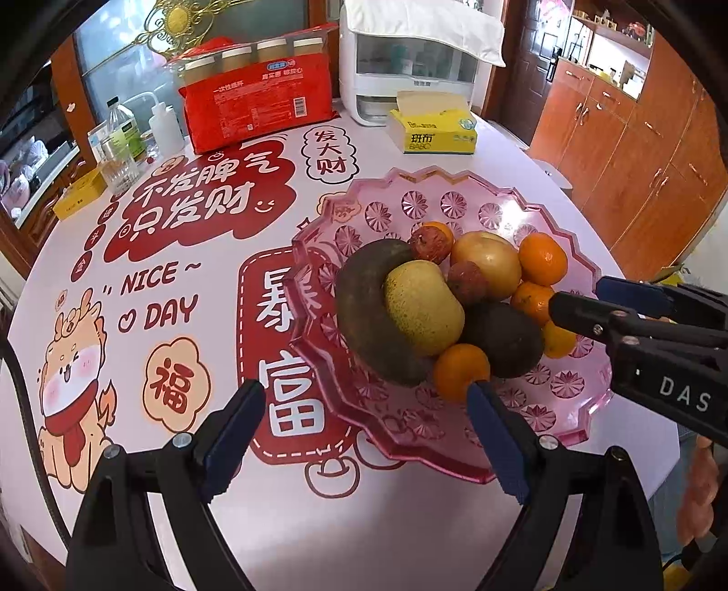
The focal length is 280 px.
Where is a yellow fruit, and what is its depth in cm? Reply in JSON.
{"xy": [421, 302], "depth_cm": 17.5}
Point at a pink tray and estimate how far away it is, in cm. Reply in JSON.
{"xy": [408, 423], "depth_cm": 14.7}
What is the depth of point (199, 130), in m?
0.366
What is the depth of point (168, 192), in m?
0.356
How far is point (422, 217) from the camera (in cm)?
26.5
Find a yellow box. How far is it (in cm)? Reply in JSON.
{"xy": [421, 126], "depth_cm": 36.3}
